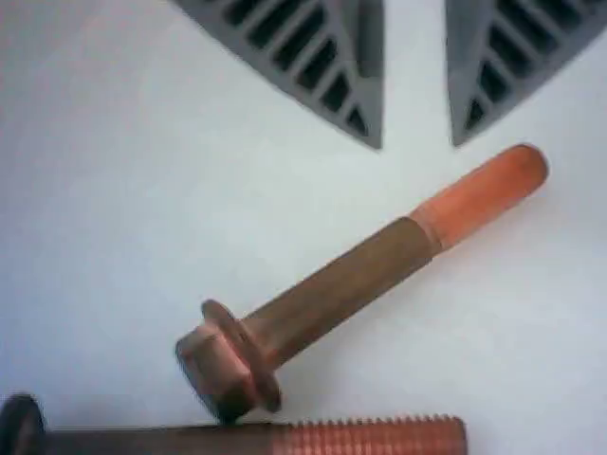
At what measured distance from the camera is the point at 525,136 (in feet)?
0.593

